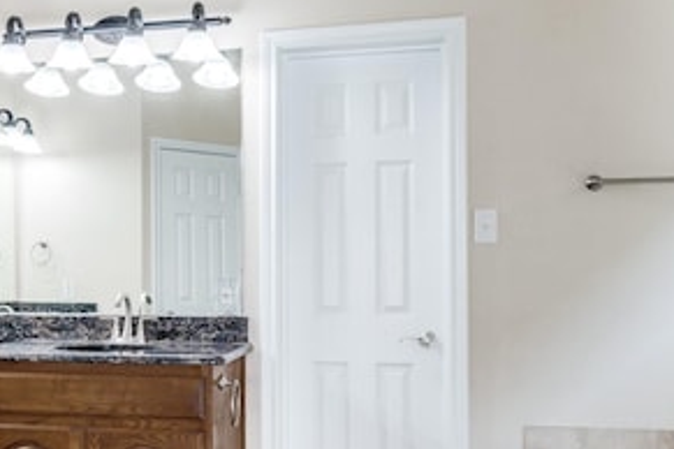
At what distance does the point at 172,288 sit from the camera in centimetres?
272

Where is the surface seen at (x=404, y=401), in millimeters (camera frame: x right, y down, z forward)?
(243, 674, 2803)

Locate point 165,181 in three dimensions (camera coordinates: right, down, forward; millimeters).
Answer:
(-657, -161, 2760)

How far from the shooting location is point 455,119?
271 centimetres

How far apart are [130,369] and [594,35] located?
74.1 inches

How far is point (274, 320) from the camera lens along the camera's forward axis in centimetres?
269

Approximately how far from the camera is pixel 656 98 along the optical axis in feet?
8.72

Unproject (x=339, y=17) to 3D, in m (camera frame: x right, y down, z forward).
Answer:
(-0.01, -0.74, 2.77)

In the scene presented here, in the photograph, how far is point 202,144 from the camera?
2780mm

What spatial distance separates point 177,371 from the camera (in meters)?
2.19

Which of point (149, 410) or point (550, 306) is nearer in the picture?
point (149, 410)

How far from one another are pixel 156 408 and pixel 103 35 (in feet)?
4.83

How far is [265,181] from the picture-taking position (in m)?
2.75

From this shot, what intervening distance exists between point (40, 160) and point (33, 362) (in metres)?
0.93

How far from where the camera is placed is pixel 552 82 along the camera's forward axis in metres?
2.69

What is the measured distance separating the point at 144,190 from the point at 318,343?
2.93ft

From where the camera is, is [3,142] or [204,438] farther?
[3,142]

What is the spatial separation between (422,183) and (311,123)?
482 mm

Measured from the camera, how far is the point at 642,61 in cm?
267

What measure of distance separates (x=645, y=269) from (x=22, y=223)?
2.23 meters
